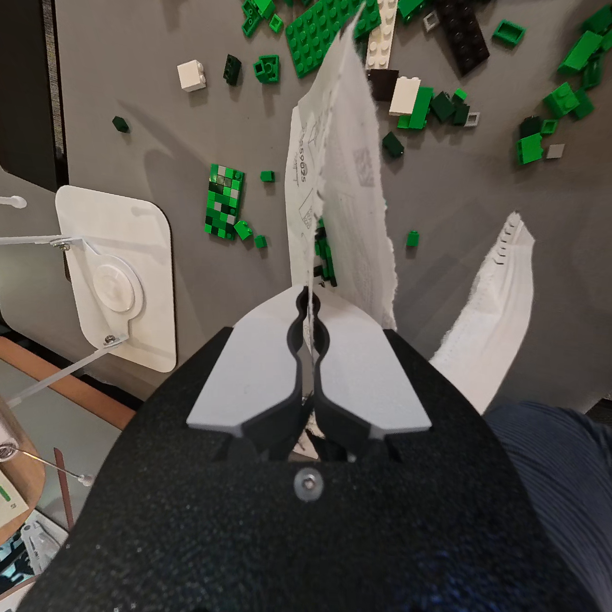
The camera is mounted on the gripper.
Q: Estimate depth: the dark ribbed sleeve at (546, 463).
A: That's 0.185 meters.
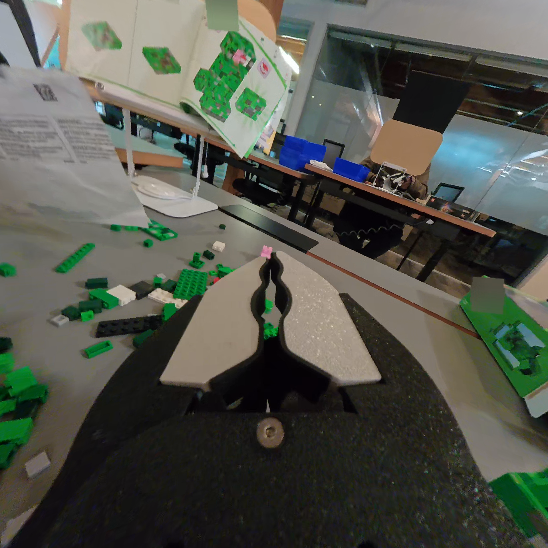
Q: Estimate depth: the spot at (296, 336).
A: That's 0.076 meters.
